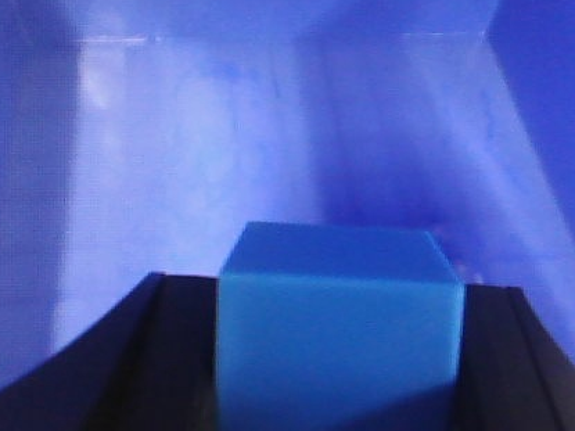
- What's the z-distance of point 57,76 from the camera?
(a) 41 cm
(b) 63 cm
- a
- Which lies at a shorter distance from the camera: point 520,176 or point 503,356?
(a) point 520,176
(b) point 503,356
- b
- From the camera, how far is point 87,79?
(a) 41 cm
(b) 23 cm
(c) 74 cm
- a
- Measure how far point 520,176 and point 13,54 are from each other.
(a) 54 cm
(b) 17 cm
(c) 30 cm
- c
